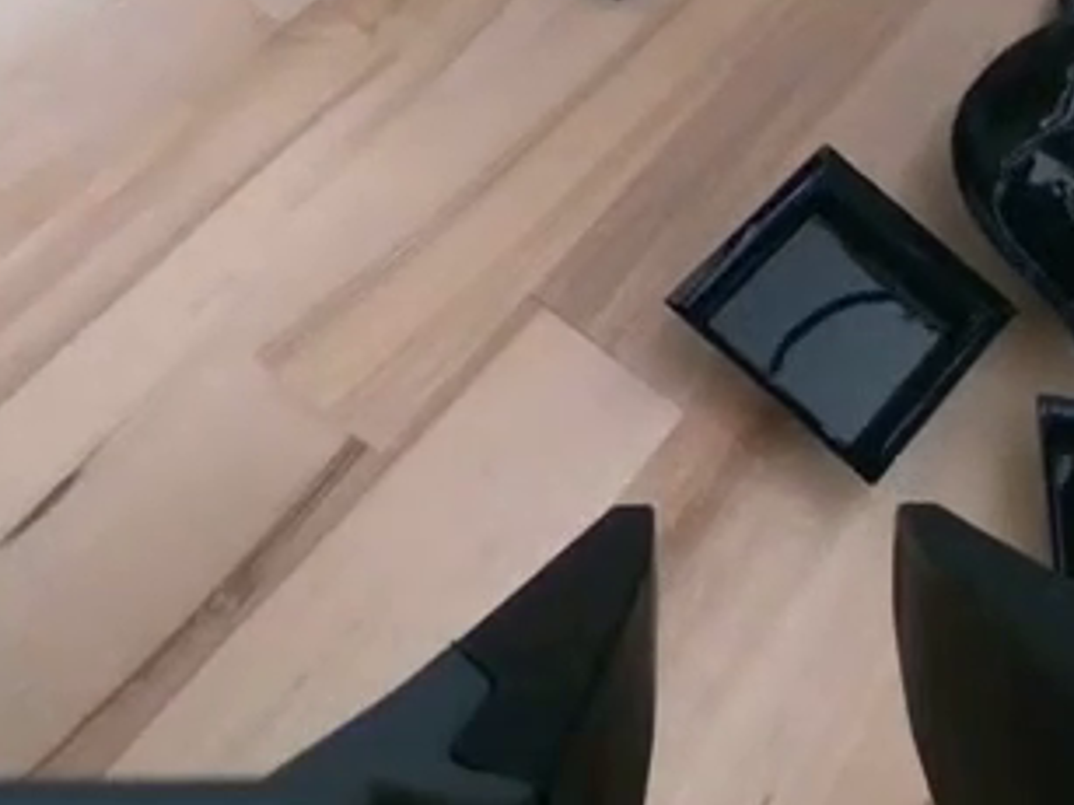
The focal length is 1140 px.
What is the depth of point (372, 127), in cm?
27.5
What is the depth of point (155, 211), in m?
0.26
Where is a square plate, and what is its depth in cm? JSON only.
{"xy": [837, 313], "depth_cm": 27.2}
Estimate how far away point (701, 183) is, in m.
0.29
